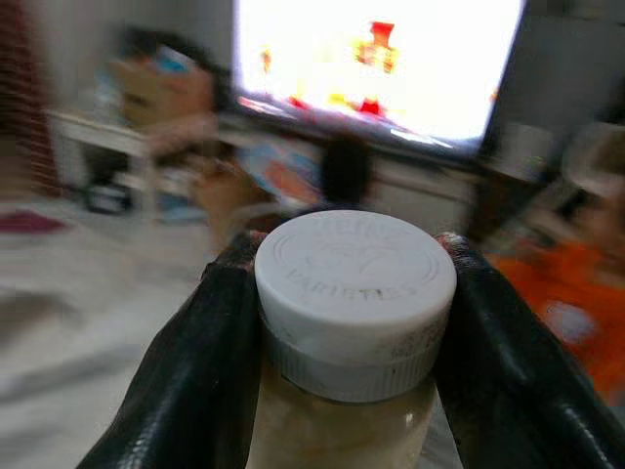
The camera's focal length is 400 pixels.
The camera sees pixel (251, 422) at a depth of 73 mm.
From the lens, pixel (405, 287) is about 66 mm away.
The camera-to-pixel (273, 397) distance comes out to 76 mm.
